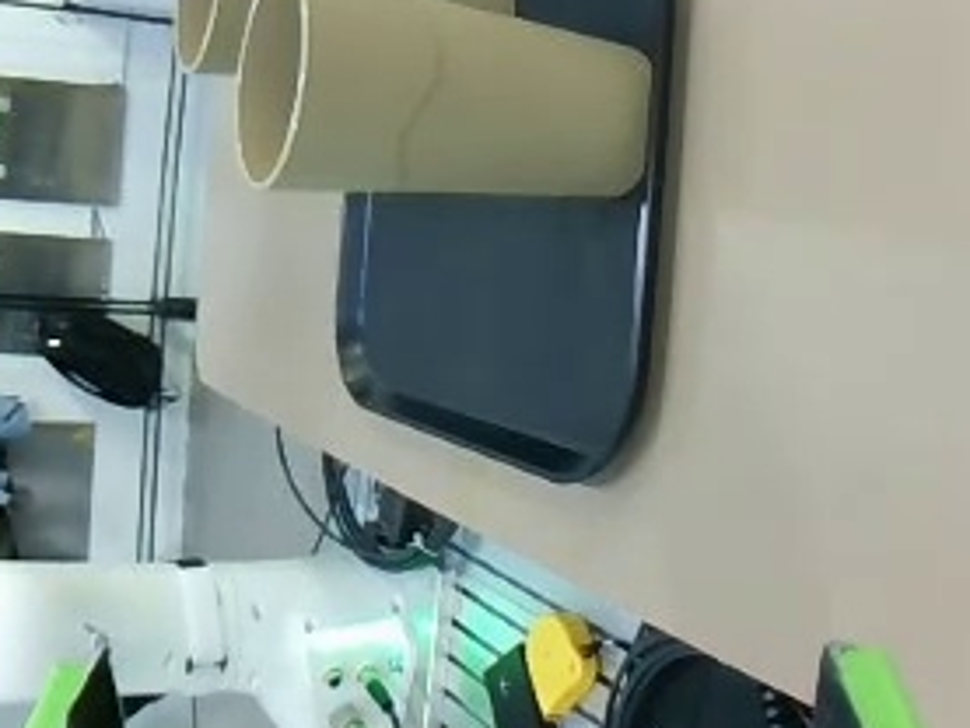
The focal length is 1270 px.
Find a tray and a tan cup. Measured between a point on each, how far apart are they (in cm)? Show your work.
Tray: pixel (495, 316), depth ≈ 63.5 cm
Tan cup: pixel (372, 89), depth ≈ 44.5 cm
Gap in the image plane ≈ 9.4 cm
Depth gap = 63.5 − 44.5 = 19.0 cm
Total distance = √(gap in the image plane² + depth gap²) = √(9.4² + 19.0²) = 21.2 cm
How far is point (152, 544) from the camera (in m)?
4.468
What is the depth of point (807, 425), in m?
0.429
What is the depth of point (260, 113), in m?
0.507
